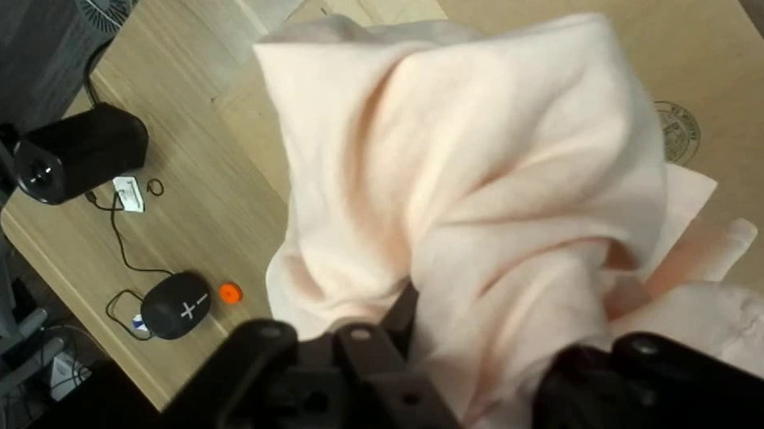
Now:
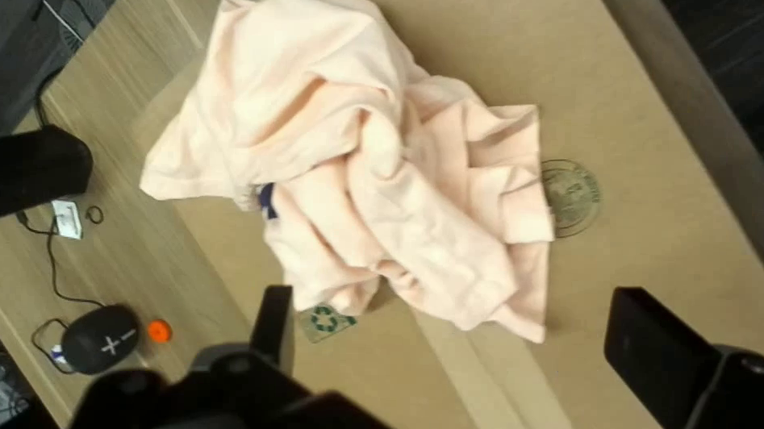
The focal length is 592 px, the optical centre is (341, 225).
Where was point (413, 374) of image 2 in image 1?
hidden
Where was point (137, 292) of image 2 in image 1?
[204, 258]
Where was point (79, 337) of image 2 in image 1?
[157, 305]
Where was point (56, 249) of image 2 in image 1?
[120, 223]
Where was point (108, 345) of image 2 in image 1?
[186, 310]
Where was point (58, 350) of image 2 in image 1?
[139, 319]
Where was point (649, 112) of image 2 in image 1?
[747, 48]
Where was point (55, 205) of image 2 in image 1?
[115, 181]
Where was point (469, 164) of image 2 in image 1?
hidden
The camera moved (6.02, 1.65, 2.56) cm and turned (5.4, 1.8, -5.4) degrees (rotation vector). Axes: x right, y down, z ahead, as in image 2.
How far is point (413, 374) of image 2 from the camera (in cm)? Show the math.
Match in image 1: hidden, so can't triangulate
Depth ≈ 46.4 cm
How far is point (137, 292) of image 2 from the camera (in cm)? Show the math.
Match in image 1: (204, 258)
Lens distortion: small
With the camera's turn undone = (204, 258) rotated by (-5.4, -1.8, 5.4) degrees = (178, 301)
Parallax in x = 178 - 137 = 41 px
Pixels from centre = 178 - 341 = -163 px
Depth = (focal length · move right - pixels from centre · move ahead) / parallax = (592 · 6.02 - (-163) · 2.56) / 41 = (3563.84 - (-417.28)) / 41 = 3981.12 / 41 = 97.1 cm
